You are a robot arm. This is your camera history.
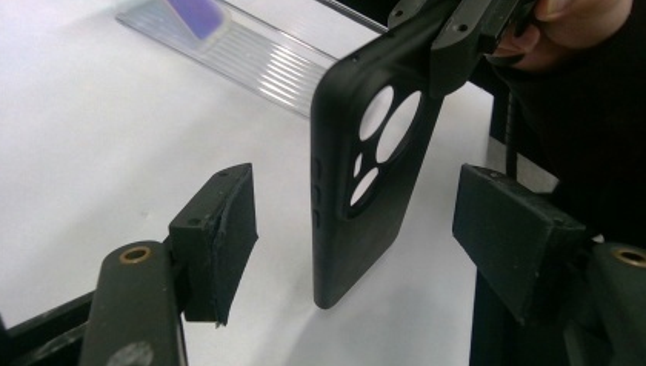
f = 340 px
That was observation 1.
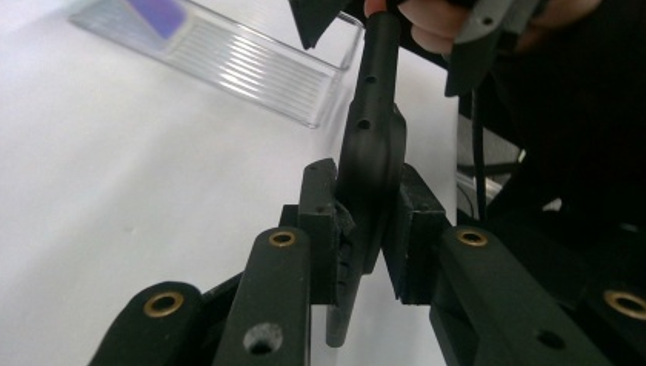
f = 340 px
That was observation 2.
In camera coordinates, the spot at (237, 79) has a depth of thirty-three centimetres.
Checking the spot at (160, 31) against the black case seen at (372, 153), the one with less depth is the black case seen at (372, 153).
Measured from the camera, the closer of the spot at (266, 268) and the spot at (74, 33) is the spot at (266, 268).
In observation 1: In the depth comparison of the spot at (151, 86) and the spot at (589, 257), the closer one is the spot at (589, 257).
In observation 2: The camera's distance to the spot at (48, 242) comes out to twenty centimetres.
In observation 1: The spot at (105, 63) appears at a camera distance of twenty-nine centimetres.
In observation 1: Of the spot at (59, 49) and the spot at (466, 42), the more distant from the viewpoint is the spot at (59, 49).
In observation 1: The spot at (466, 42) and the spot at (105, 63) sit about thirty-one centimetres from each other.
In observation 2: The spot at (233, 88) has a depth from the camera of thirty-two centimetres.
